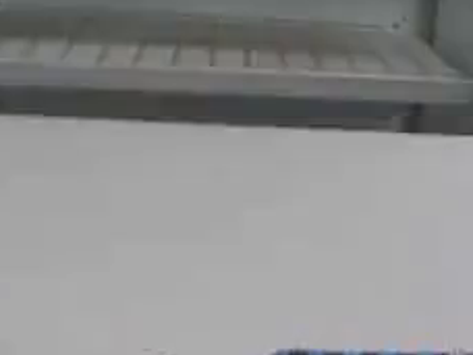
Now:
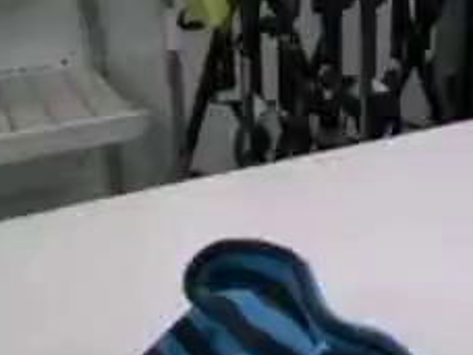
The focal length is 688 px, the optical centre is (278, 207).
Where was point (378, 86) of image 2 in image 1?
out of view
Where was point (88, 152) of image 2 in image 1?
[391, 113]
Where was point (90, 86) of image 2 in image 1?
[419, 51]
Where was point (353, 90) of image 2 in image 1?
out of view
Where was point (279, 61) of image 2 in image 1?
out of view
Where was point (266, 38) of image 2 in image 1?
out of view
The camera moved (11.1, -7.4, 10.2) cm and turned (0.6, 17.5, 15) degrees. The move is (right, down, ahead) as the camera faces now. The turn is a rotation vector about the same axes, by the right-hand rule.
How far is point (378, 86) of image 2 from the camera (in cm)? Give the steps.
Match in image 1: out of view, so can't triangulate
Depth: about 143.7 cm
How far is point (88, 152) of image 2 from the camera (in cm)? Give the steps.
Match in image 1: (391, 113)
Lens distortion: small
With the camera's turn undone = (391, 113) rotated by (-0.6, -17.5, -15) degrees = (154, 122)
Shift in x = 154 - 88 = 66 px
Pixels from centre = 154 - 278 = -124 px
Depth = (focal length * move right - pixels from centre * move ahead) / shift = (688 * 11.1 - (-124) * 10.2) / 66 = (7636.8 - (-1264.8)) / 66 = 8901.6 / 66 = 134.9 cm
